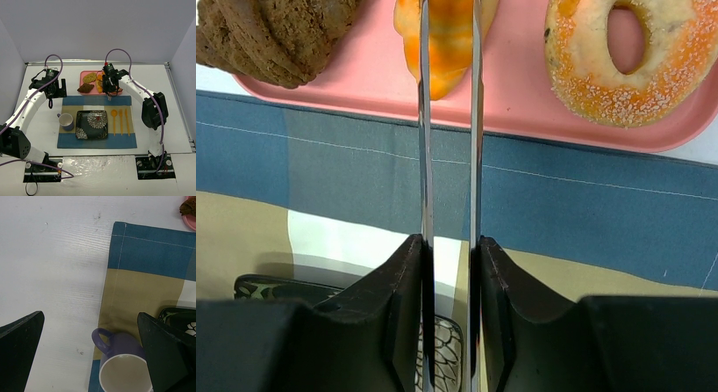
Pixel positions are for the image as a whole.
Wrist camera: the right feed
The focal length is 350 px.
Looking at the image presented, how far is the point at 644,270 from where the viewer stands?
233 mm

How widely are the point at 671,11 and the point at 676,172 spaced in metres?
0.094

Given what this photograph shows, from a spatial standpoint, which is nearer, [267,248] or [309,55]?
[309,55]

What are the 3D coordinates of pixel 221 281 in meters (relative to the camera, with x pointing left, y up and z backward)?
(0.212, -0.077, -0.306)

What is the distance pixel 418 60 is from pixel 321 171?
0.120 m

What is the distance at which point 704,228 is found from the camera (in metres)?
0.217

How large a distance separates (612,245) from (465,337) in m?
0.131

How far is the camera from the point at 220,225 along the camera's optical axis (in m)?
0.285

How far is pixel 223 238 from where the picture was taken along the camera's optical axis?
289 mm

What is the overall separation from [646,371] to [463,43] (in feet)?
0.592

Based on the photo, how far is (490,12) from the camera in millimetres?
190

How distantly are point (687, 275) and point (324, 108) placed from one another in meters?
0.265

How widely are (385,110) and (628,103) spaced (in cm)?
14.3

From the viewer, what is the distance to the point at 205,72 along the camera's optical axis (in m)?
0.243

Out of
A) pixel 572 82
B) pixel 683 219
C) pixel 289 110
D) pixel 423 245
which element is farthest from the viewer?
pixel 289 110

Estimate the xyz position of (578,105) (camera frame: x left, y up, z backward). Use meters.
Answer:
(-0.065, 0.048, -0.184)

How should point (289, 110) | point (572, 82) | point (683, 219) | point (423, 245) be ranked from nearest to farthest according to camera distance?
point (423, 245)
point (572, 82)
point (683, 219)
point (289, 110)

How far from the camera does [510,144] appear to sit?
221 mm

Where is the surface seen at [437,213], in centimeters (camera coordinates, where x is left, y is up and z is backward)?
(1.4, -1.2, -24.5)

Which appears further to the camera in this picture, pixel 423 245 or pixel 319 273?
pixel 319 273

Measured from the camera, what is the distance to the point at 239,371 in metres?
0.029

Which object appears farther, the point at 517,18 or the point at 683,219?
the point at 683,219

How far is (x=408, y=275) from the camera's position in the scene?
0.320ft
